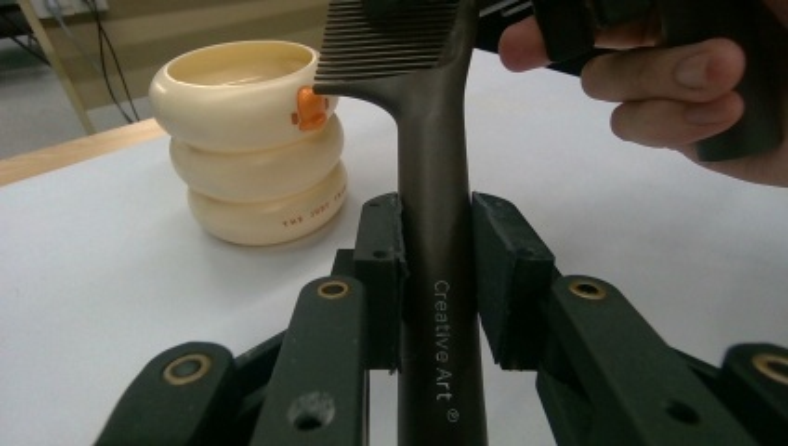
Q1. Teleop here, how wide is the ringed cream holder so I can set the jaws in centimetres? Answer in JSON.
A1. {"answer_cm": 9.7}

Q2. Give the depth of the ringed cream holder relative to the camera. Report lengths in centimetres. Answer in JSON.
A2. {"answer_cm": 19.8}

